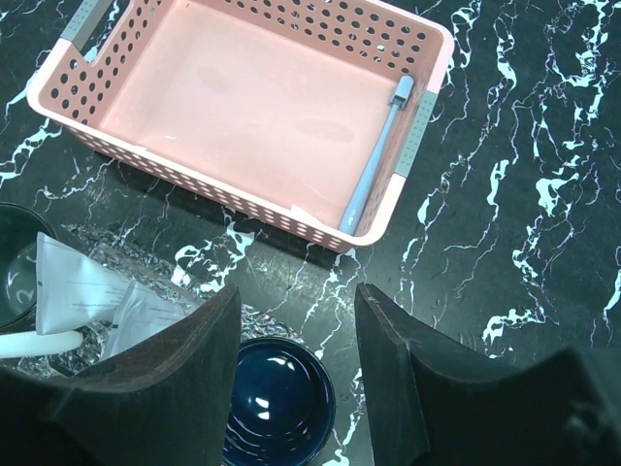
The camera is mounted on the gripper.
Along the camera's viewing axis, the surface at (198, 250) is 0.38 m out.
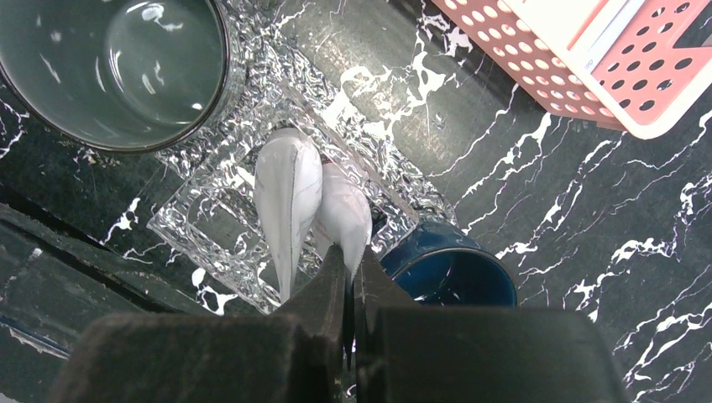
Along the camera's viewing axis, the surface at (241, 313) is 0.29 m out.
